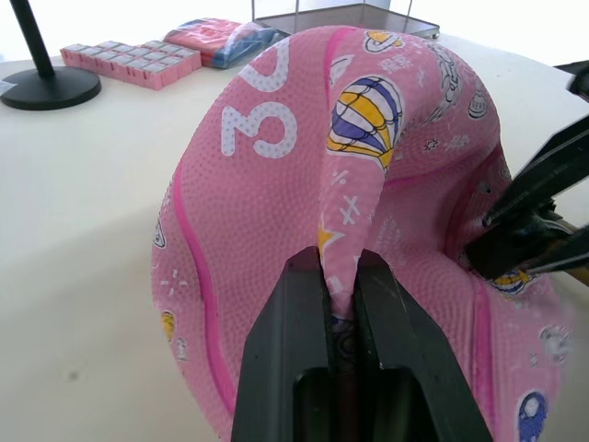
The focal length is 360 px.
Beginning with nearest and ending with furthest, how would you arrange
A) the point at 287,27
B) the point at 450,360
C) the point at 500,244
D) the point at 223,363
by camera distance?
the point at 450,360 → the point at 223,363 → the point at 500,244 → the point at 287,27

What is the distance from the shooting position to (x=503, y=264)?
0.137 m

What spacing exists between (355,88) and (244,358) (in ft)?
0.204

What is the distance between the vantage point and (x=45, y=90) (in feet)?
1.202

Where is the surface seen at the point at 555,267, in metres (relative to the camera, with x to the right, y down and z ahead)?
(0.094, 0.016, 0.132)

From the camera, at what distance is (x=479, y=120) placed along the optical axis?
0.408 feet

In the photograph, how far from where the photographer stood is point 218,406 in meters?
0.111

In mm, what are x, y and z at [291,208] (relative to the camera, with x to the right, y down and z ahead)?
(-2, -4, 110)

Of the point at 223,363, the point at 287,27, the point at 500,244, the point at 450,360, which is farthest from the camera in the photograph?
the point at 287,27

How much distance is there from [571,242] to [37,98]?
44.3 cm

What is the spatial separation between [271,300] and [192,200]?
5.6 centimetres

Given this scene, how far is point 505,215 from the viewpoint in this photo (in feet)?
0.457

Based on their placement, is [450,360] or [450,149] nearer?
[450,360]

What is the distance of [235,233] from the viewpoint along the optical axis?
0.111m

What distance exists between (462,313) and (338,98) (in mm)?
77

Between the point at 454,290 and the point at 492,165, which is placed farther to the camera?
the point at 492,165

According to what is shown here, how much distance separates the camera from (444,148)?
12.4 cm

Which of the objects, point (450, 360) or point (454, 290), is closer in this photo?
point (450, 360)

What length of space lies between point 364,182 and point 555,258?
9.9cm

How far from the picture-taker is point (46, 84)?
375 mm

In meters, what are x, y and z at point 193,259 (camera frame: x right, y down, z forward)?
(-0.033, 0.011, 0.114)

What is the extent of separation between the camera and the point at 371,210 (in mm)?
77
